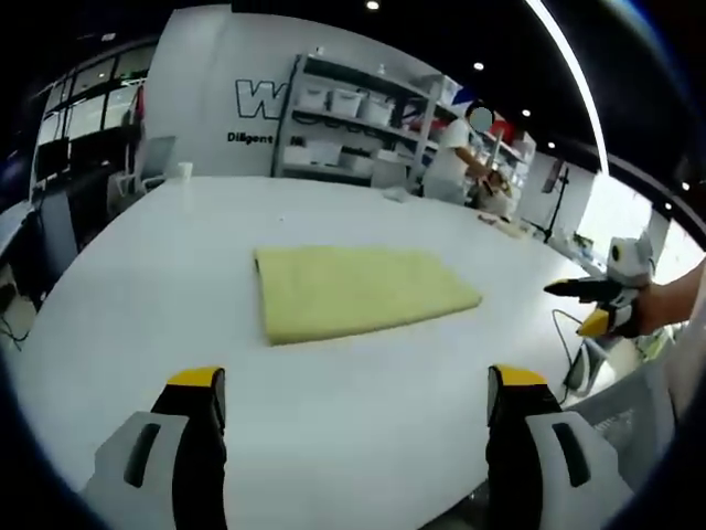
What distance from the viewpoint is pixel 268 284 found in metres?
0.31

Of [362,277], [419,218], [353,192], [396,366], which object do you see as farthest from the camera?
[353,192]

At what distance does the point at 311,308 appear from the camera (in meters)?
0.29

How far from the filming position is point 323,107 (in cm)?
186.0

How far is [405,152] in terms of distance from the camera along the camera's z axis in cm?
298.3

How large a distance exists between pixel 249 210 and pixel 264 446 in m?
0.56

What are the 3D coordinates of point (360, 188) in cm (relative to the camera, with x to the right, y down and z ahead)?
(1.4, -39.7, 117.5)

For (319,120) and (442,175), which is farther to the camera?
(319,120)

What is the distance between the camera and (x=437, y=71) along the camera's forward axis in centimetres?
248.1

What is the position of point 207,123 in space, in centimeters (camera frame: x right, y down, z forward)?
(-158.7, -150.2, 177.3)

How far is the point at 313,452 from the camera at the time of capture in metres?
0.14

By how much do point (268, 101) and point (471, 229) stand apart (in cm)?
245.0

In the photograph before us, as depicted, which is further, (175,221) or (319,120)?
(319,120)

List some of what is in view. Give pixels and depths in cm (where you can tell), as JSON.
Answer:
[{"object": "person", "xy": [452, 155], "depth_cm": 148.1}, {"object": "white table", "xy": [154, 287]}]

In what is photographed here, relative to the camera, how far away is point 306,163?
2039 mm

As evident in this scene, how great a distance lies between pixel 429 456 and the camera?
147 mm

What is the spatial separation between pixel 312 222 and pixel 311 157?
1.98m

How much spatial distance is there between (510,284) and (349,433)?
0.54m
